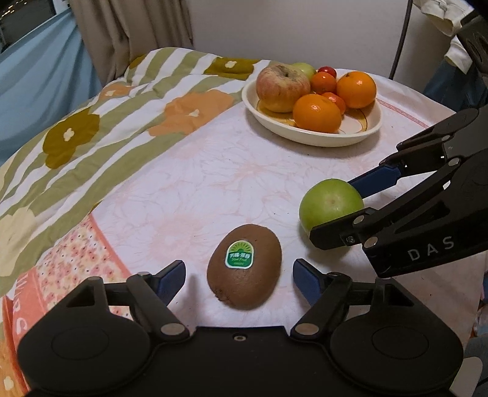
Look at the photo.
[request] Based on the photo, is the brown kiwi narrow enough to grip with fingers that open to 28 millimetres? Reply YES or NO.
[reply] NO
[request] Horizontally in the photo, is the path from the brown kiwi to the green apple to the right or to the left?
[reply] right
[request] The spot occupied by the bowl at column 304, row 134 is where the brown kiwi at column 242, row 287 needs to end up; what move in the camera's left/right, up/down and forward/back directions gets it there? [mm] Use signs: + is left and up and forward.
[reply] -66, +130, +83
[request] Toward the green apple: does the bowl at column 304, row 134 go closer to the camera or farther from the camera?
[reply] closer
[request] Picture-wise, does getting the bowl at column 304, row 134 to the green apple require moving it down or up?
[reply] down
